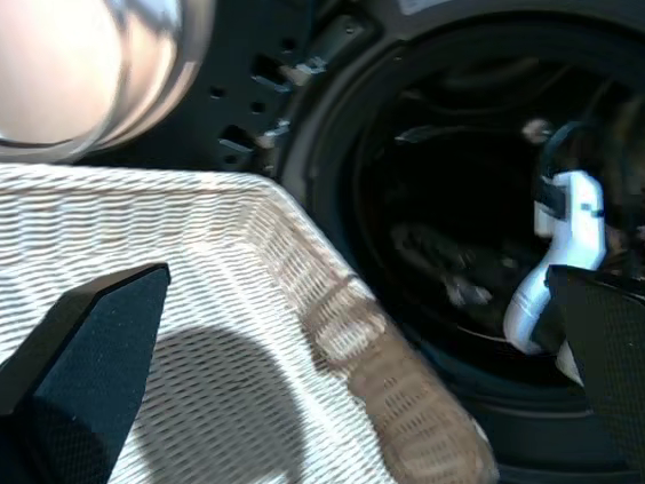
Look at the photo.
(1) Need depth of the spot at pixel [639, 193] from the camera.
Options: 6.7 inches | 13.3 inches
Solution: 13.3 inches
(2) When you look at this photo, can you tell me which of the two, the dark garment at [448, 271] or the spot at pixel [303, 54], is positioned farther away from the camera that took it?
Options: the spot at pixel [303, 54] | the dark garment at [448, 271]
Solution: the dark garment at [448, 271]
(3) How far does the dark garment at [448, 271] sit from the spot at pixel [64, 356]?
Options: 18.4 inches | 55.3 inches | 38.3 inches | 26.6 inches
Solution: 18.4 inches
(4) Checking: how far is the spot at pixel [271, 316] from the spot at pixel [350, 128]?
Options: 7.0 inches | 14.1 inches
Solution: 7.0 inches
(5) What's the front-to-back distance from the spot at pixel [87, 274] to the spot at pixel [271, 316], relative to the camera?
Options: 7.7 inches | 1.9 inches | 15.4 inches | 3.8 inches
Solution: 3.8 inches
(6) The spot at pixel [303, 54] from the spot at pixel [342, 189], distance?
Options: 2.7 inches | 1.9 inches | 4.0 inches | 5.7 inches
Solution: 5.7 inches
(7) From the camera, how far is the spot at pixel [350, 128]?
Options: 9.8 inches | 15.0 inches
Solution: 15.0 inches
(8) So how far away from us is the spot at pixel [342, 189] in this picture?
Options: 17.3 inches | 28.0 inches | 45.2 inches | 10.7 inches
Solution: 17.3 inches
